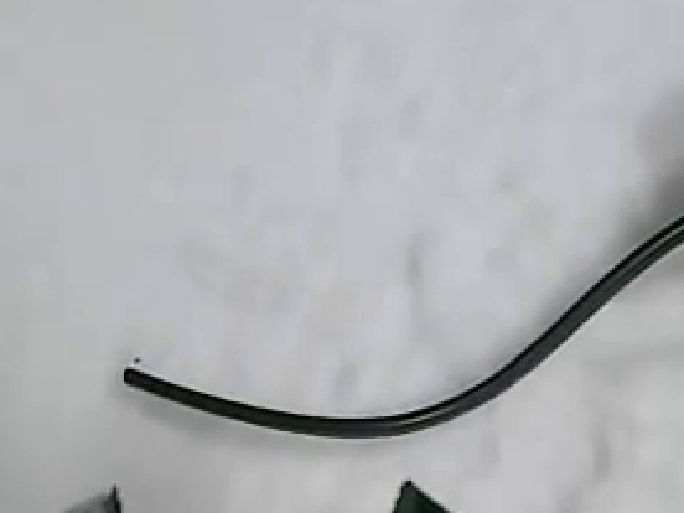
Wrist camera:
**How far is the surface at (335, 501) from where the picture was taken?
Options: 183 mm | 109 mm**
183 mm

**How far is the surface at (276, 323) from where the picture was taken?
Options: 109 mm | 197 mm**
197 mm

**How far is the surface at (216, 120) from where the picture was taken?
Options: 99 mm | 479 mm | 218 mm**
218 mm

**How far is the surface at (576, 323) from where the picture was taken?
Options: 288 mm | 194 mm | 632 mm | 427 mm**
194 mm

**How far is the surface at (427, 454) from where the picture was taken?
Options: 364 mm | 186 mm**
186 mm

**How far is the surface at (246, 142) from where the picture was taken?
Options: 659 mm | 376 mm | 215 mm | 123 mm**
215 mm

